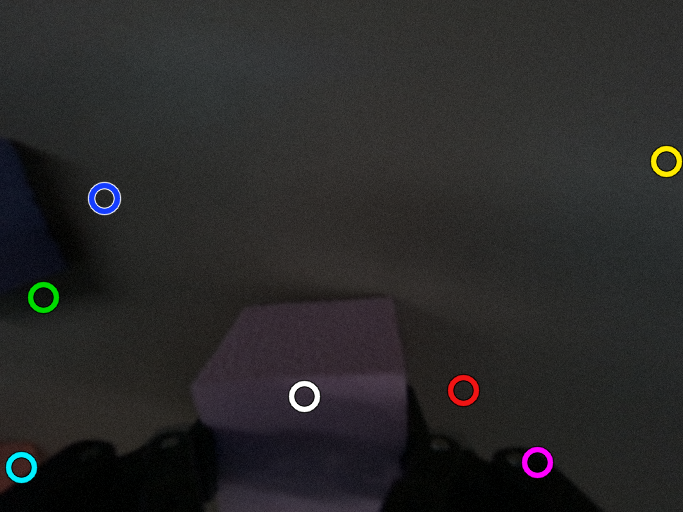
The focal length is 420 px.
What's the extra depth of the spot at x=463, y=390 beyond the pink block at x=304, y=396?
6 centimeters

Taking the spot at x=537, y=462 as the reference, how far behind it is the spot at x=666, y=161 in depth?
5 centimeters

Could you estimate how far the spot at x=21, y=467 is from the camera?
20 centimeters

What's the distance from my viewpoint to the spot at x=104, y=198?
17 centimeters

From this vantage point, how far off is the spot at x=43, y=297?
19 centimeters

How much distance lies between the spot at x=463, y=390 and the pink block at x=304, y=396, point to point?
9 centimeters

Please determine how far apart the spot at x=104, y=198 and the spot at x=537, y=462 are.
18 centimeters

